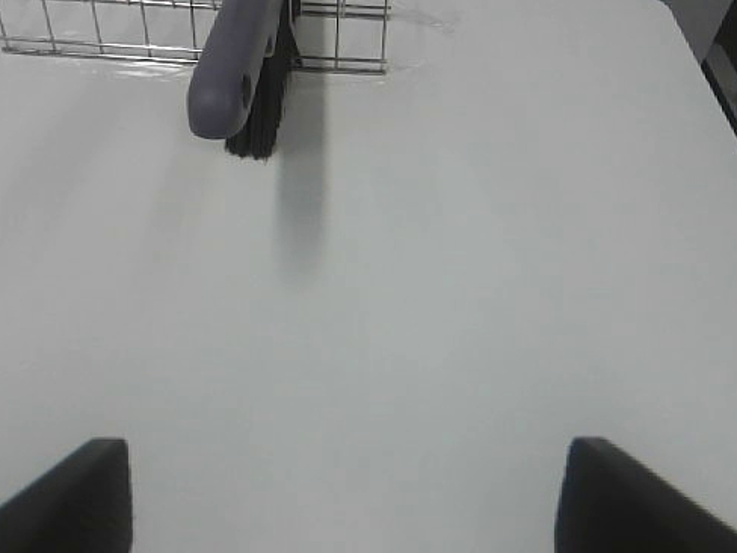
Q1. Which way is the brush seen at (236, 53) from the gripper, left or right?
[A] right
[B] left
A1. B

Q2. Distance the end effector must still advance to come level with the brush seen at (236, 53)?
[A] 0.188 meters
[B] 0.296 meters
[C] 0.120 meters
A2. B

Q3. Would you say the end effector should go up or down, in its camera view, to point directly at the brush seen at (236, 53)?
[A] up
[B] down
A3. A

